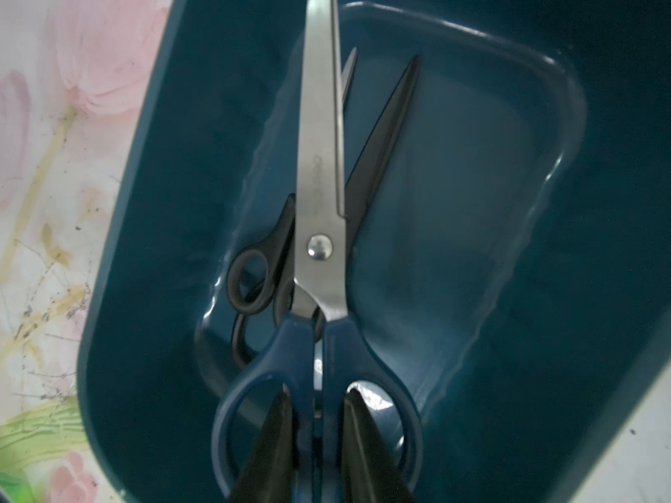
3D dist pixel <139, 160> to pixel <289, 223> (cm): 7.0
distance from camera to pixel <444, 98> (cm): 13.5
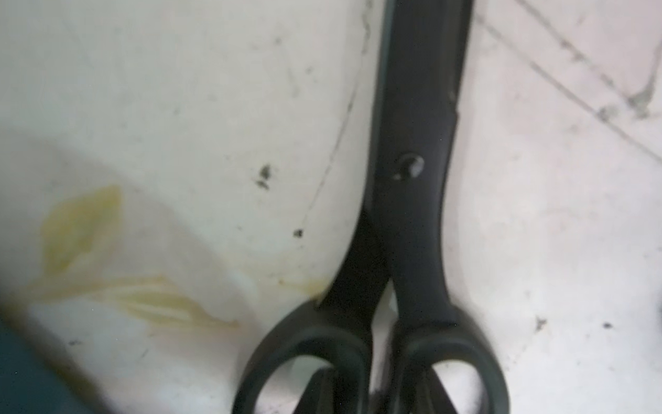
3D dist pixel <323, 133> to pixel <469, 99> (cm): 2.6
distance from camera to pixel <69, 121> (cm): 6.6
